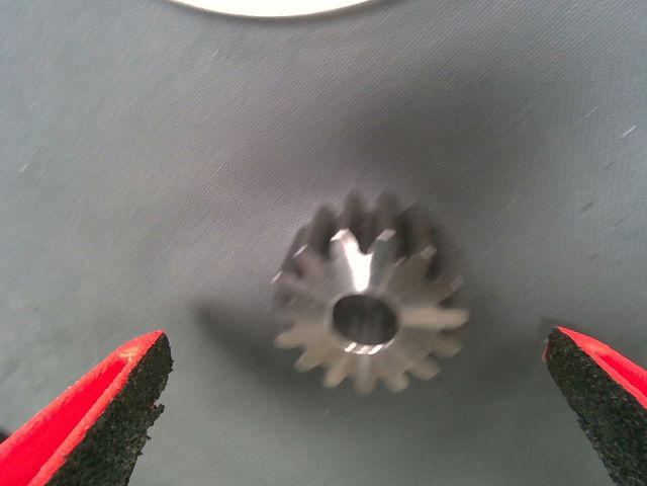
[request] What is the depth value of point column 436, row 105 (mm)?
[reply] 84
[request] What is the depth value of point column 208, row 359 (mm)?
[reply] 130
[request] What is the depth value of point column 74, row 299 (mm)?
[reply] 126
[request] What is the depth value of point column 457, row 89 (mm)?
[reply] 82
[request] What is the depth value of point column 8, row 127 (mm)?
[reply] 102
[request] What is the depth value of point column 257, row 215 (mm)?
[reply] 102
